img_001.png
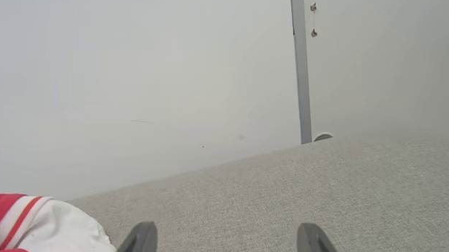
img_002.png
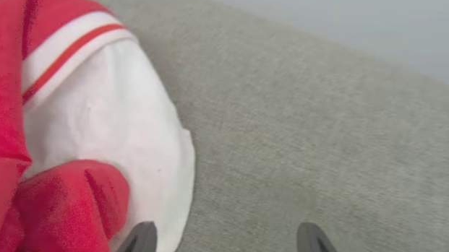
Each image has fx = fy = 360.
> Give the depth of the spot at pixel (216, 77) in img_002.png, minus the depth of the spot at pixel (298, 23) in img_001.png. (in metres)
-0.315
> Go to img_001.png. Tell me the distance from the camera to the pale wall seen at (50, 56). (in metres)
0.490
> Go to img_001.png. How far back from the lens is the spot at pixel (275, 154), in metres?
0.404
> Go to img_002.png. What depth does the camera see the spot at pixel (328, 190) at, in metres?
0.208
